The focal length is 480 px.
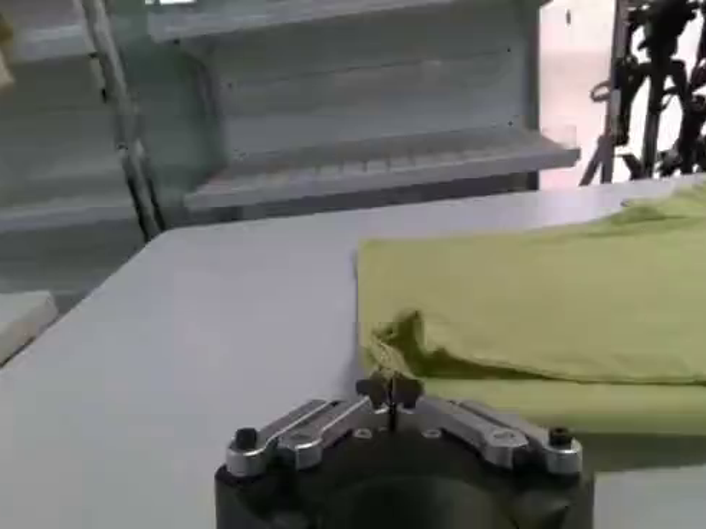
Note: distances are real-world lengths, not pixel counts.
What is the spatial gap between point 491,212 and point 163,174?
761 millimetres

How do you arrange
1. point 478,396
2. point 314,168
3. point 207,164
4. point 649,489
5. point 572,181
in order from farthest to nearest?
point 572,181 > point 207,164 > point 314,168 > point 478,396 > point 649,489

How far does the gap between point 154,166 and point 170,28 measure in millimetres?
284

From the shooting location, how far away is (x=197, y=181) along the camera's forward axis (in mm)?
1219

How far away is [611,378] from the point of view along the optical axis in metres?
0.255

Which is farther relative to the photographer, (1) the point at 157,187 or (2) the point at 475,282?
(1) the point at 157,187

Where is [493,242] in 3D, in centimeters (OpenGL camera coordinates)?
(13.4, 2.1, -44.9)

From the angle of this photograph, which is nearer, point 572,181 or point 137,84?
point 137,84

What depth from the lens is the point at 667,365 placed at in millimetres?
260

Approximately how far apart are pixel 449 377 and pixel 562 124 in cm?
134.9

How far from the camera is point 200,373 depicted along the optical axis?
1.055ft

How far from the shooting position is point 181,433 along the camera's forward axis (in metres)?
0.268

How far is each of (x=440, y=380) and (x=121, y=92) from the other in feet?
2.987

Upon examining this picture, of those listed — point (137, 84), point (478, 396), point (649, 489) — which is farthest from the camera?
point (137, 84)

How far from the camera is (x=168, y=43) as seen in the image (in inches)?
44.44

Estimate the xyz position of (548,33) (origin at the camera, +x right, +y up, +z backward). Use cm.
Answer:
(54.2, 63.8, -130.5)

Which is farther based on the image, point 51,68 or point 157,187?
point 51,68

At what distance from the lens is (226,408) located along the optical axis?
0.932ft

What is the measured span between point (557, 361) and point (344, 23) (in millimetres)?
1238

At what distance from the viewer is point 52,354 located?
0.371 meters

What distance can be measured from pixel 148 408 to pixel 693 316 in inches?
13.94

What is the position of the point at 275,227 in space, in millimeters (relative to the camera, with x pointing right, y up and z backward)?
(-97, 46, -597)

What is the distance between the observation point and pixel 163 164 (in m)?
1.040
